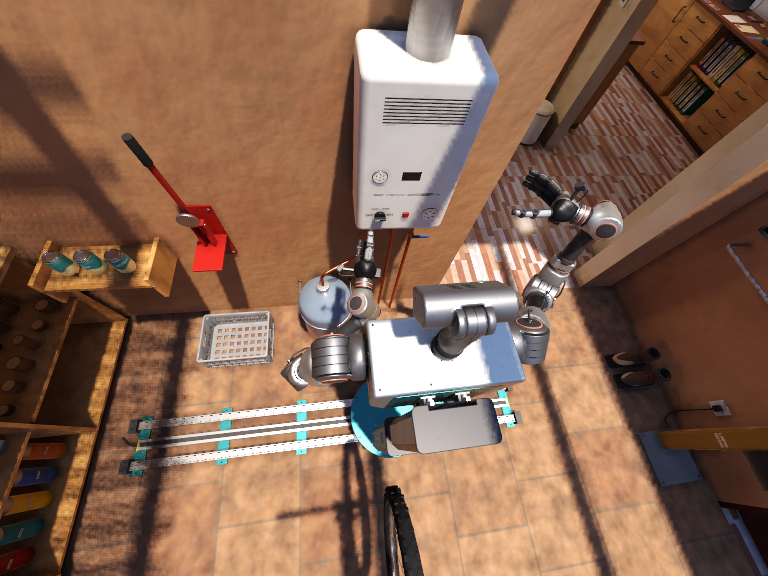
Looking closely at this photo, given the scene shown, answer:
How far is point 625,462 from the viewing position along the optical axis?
1942 millimetres

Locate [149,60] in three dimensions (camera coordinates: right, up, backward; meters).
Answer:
(-0.595, 0.577, -0.777)

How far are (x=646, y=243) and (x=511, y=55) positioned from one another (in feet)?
5.77

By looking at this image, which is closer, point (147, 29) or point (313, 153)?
point (147, 29)

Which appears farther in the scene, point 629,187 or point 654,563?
point 629,187

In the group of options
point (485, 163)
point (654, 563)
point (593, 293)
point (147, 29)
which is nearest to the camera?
point (147, 29)

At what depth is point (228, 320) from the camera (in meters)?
2.02

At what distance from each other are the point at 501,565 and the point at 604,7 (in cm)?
400.3

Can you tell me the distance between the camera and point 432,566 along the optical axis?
5.296 ft

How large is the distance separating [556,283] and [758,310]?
155.1 centimetres

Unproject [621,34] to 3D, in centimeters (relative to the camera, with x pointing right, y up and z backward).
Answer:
(183.4, 195.7, -236.7)

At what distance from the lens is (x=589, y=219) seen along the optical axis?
848 mm

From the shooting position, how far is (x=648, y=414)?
6.875ft

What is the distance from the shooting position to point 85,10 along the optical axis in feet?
2.23

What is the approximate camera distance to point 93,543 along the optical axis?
1.52 m

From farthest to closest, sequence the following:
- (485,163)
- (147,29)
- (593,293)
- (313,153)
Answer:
1. (593,293)
2. (485,163)
3. (313,153)
4. (147,29)

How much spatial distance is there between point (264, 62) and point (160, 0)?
0.23 metres

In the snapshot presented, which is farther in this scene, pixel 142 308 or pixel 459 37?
pixel 142 308

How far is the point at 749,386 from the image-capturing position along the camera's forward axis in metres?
1.71

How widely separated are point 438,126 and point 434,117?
32mm

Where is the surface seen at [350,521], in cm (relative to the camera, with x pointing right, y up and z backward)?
(-18.2, -126.8, -166.5)

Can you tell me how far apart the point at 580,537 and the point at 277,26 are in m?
2.66

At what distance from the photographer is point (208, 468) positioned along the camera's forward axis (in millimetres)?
1708
